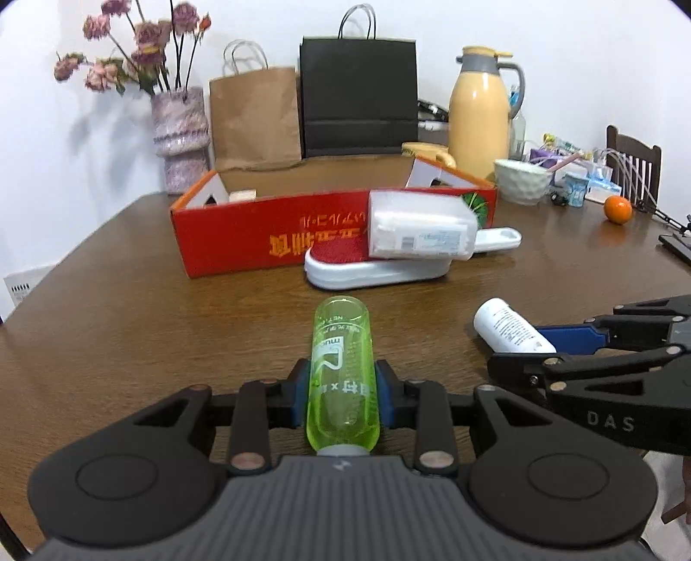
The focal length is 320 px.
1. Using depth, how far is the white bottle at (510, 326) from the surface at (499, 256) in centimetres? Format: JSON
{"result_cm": 17.0}
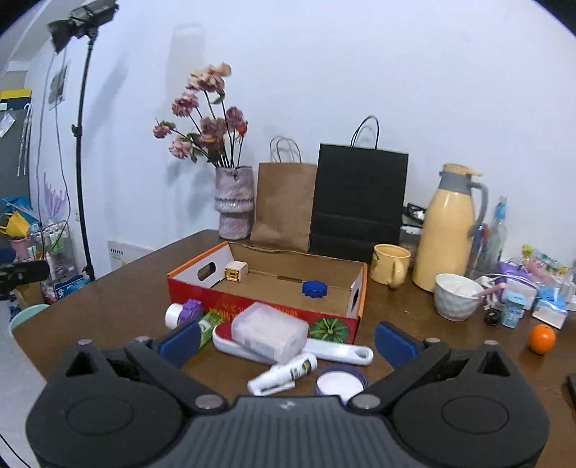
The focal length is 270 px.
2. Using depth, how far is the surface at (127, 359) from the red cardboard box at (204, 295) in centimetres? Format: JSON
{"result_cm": 35.5}
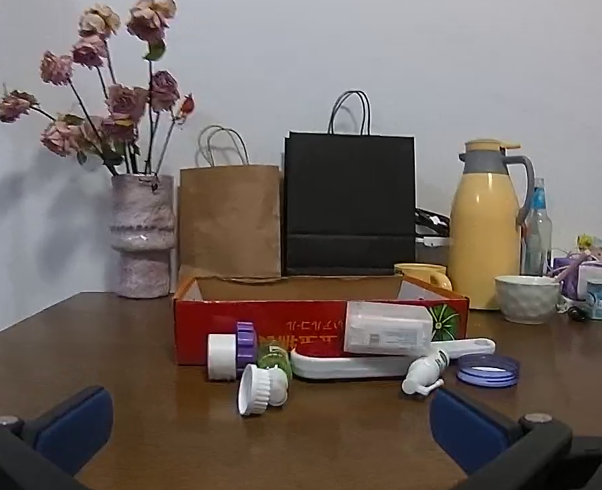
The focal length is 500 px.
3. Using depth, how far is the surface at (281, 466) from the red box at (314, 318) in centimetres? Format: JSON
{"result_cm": 23.1}
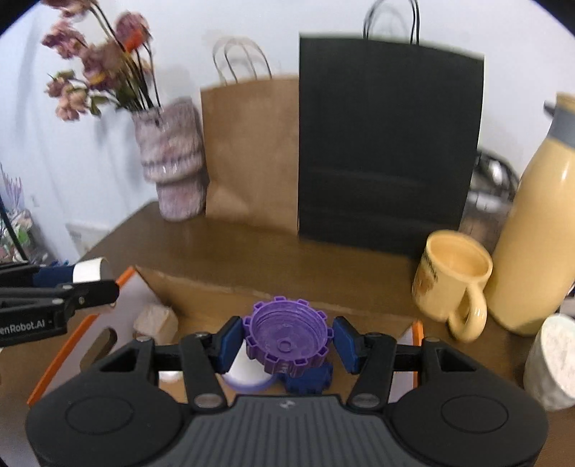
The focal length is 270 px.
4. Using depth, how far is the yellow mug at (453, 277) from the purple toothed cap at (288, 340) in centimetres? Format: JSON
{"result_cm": 21.8}
